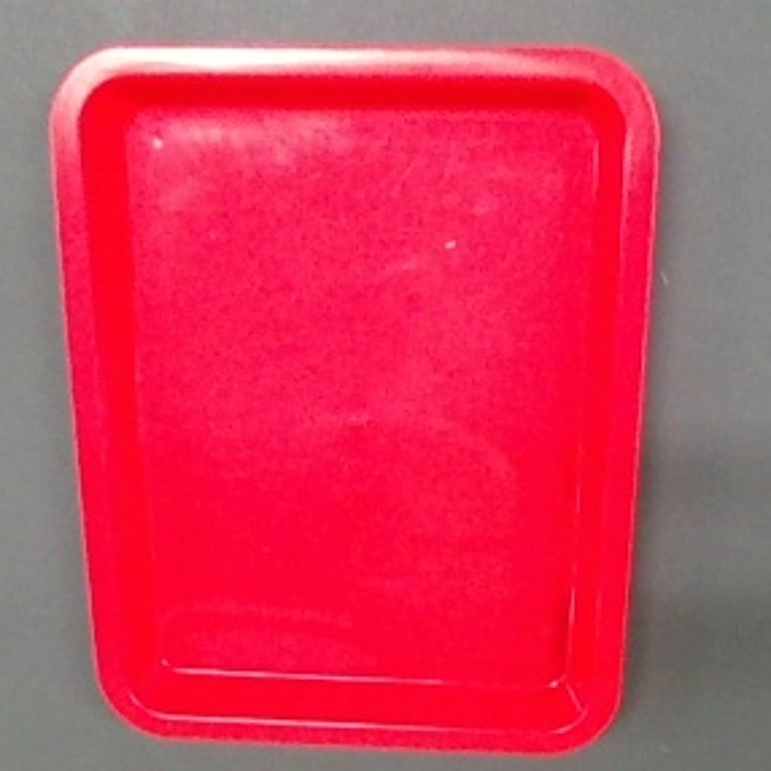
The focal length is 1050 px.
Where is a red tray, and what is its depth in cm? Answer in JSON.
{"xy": [351, 394], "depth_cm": 50.8}
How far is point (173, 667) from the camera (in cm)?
55.5
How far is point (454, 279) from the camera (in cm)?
49.0
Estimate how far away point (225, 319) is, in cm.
50.2
